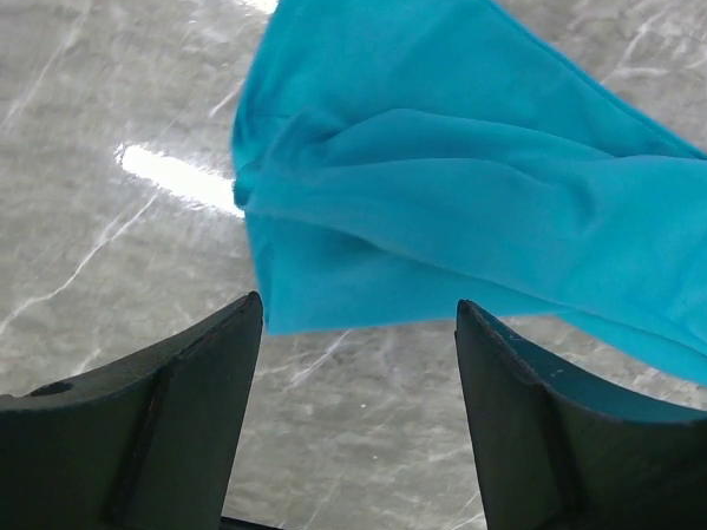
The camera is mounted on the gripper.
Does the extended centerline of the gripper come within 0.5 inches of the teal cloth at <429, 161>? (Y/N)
N
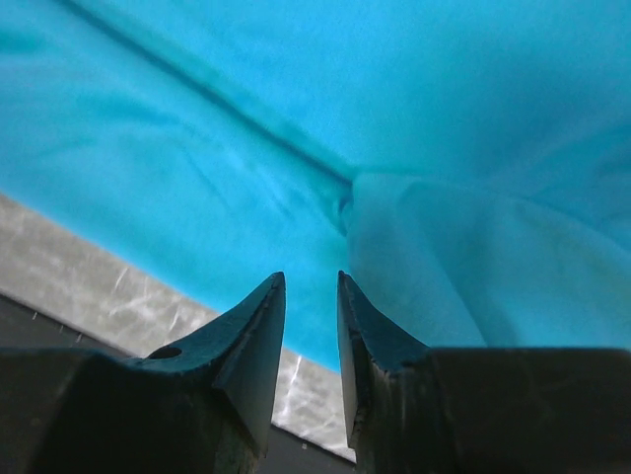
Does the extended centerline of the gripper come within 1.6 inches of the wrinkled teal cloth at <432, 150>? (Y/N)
N
